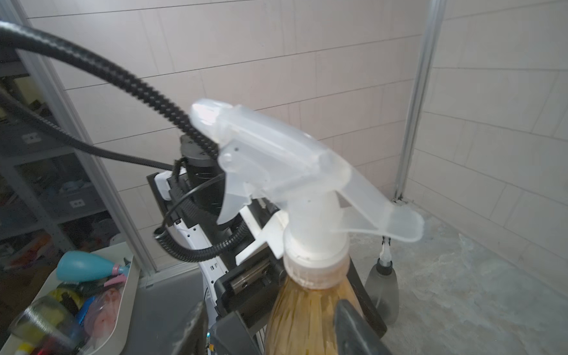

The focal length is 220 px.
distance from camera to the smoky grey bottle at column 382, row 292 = 0.503 metres
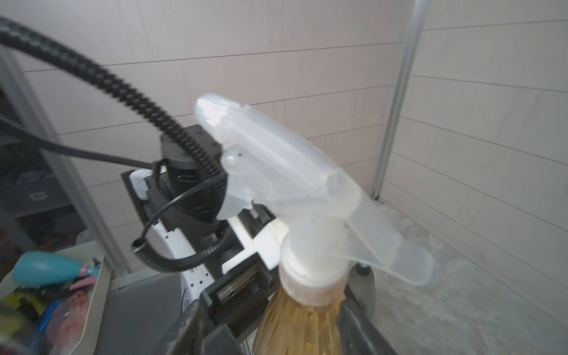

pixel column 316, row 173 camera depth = 0.071 metres
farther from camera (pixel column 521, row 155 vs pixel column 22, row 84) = pixel column 521, row 155
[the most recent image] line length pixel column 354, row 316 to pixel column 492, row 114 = 0.754 metres
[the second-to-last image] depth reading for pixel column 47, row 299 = 0.481 metres
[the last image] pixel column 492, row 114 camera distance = 0.599 metres
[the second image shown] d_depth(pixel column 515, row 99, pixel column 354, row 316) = 0.475 metres
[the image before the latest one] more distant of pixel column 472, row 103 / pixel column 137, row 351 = pixel column 472, row 103
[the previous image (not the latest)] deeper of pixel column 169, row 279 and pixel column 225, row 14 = pixel column 169, row 279
